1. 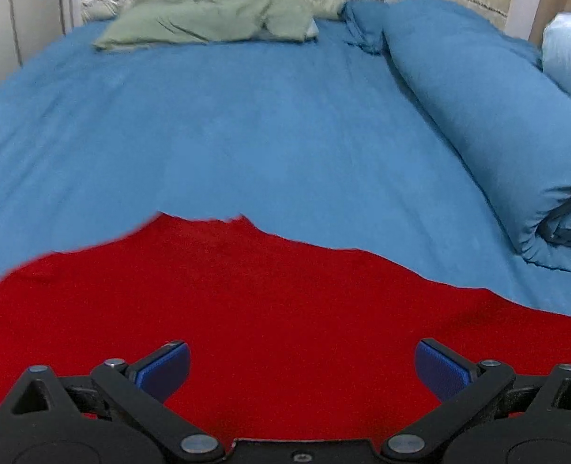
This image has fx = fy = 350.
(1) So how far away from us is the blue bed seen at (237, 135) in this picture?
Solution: 20.0 inches
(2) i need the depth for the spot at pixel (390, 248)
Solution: 14.5 inches
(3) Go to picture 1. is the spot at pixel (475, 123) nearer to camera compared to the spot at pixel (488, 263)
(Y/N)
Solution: N
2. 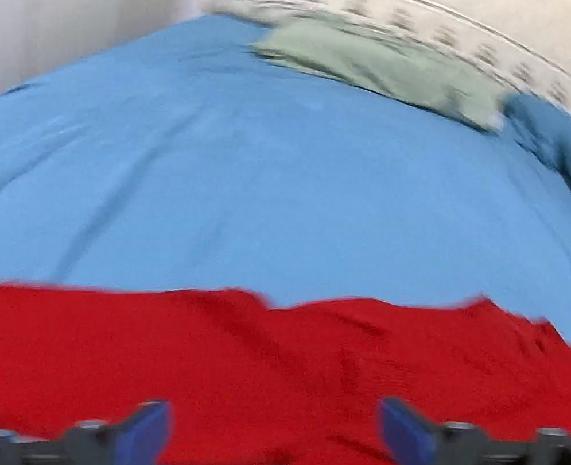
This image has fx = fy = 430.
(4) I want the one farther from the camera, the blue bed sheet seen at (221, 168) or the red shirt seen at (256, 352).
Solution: the blue bed sheet
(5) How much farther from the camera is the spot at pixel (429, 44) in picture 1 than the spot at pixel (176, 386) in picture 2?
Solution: 13.6 inches
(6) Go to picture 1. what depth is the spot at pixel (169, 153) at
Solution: 18.4 inches
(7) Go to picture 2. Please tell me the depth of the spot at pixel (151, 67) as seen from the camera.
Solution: 28.9 inches
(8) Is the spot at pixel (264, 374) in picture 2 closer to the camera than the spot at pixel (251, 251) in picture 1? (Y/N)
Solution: Y
